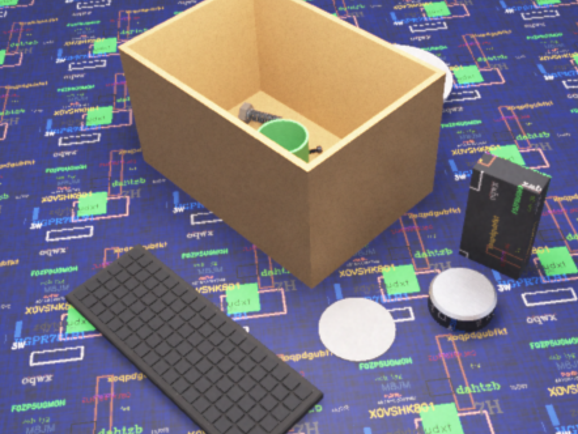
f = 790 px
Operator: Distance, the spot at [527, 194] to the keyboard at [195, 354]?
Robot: 454 millimetres.
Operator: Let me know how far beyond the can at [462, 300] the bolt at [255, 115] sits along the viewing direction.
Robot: 290 millimetres.
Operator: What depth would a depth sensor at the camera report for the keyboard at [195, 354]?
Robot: 995 millimetres.
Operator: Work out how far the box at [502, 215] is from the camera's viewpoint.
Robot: 1013 millimetres.
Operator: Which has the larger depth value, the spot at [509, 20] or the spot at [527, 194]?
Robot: The spot at [509, 20].
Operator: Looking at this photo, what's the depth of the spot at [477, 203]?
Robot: 1026 millimetres.
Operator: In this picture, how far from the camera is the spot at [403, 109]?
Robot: 1008 millimetres.
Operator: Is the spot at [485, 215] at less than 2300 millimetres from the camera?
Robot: Yes.
